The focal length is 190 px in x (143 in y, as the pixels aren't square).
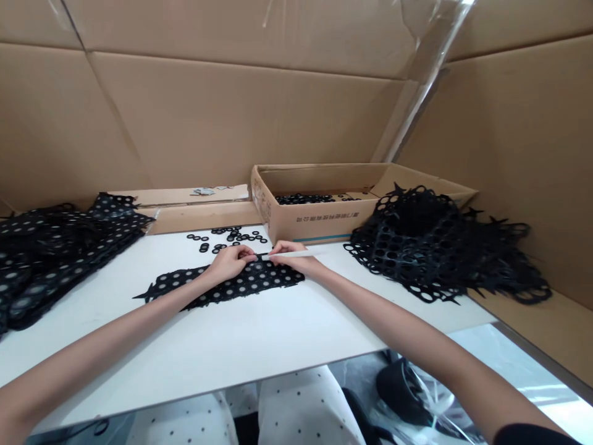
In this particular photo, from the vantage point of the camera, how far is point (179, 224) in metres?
0.50

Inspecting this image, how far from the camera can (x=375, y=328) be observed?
1.001 ft

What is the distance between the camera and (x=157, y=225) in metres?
0.49

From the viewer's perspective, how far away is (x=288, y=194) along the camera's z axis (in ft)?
2.22

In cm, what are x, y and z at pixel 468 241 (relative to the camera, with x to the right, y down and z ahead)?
(33.5, 4.9, 42.7)

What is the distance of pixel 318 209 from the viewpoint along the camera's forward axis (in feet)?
1.28

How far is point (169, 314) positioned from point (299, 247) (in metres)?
0.25

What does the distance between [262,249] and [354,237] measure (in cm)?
23.4

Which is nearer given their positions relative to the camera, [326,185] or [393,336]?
[393,336]

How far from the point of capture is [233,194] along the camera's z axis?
70.1 centimetres

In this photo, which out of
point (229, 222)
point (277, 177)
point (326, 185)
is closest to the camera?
point (229, 222)

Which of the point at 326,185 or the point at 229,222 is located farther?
the point at 326,185

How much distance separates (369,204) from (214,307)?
387 millimetres

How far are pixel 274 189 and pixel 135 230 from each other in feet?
1.36

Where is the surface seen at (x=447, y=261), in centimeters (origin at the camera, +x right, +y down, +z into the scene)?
(27.6, 9.6, 39.8)

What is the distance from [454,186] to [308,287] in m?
0.51

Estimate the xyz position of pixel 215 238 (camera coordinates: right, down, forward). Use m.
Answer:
(-0.209, 0.053, 0.472)

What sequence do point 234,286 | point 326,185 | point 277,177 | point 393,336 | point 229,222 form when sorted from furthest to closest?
1. point 326,185
2. point 277,177
3. point 229,222
4. point 234,286
5. point 393,336

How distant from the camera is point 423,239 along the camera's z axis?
42.7 centimetres

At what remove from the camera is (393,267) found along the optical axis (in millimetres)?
415

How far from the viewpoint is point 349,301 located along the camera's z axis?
1.093 ft

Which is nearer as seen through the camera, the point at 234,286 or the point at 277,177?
the point at 234,286

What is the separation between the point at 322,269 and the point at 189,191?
623 mm
